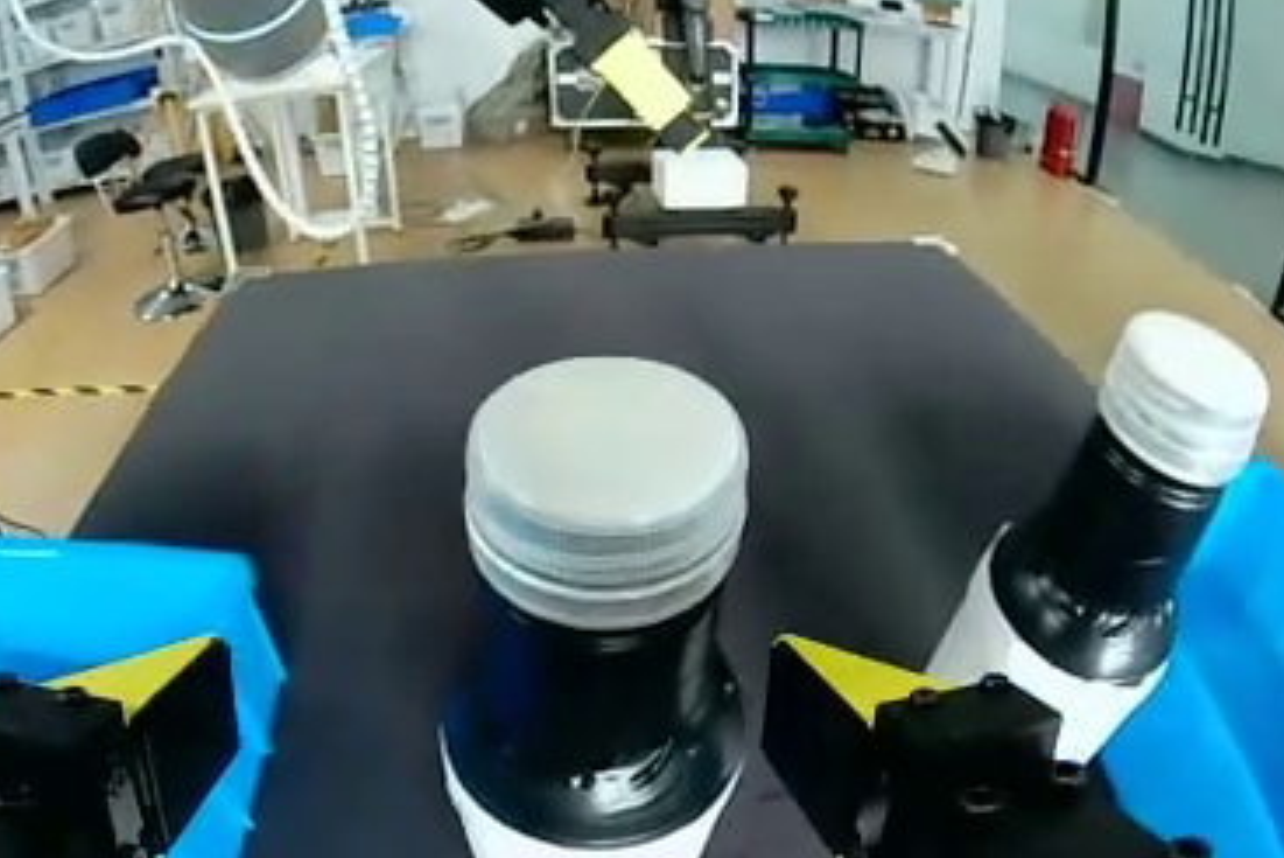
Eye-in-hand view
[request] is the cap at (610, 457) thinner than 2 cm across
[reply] No.
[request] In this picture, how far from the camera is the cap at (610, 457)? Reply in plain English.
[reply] That's 10 cm.
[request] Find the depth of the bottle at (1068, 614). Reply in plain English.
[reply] The bottle at (1068, 614) sits about 13 cm away.
